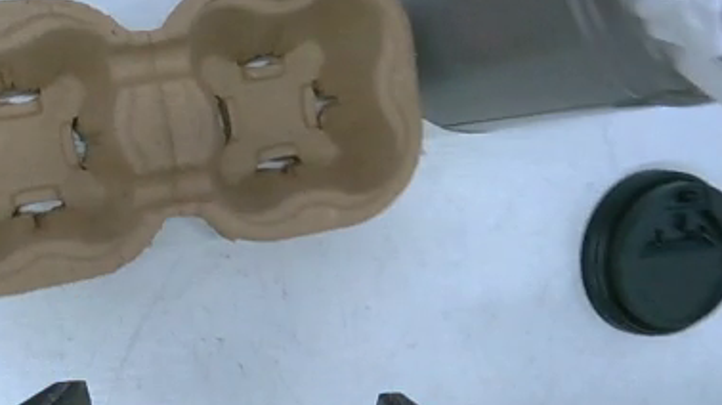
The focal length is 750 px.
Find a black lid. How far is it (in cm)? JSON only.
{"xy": [663, 237], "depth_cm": 39.1}
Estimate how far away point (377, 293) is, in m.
0.377
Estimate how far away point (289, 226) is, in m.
0.306
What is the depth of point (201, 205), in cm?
29.7
